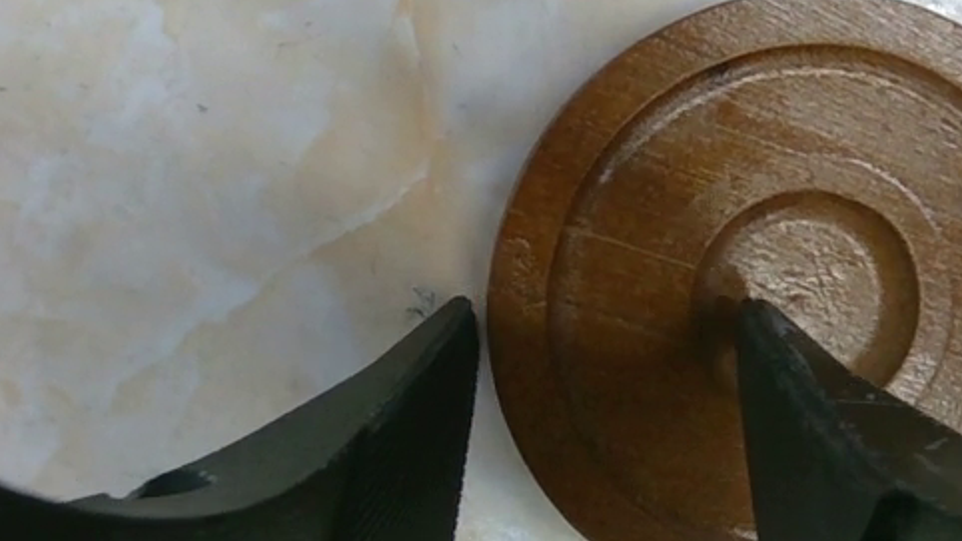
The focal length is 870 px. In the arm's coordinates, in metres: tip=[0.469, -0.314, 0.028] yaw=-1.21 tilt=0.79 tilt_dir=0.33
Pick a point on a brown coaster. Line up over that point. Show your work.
Brown coaster: pixel (811, 158)
Where the gripper would land: (605, 321)
Offset right in the image ≈ 0.035 m
Offset up in the image ≈ 0.028 m
Image right, in the arm's axes = (cos(yaw), sin(yaw)) = (cos(-1.21), sin(-1.21)) = (0.353, -0.936)
Image up, in the arm's axes = (-sin(yaw), cos(yaw)) = (0.936, 0.353)
Move = offset right × image right + offset up × image up = 0.035 × (0.353, -0.936) + 0.028 × (0.936, 0.353) = (0.039, -0.023) m
Target = tip + move = (0.469, -0.314) + (0.039, -0.023) = (0.508, -0.337) m
Length of the move = √(0.039² + (-0.023)²) = 0.045 m
Lined up to begin with (within 0.02 m)? 0.045 ≥ 0.02, so no
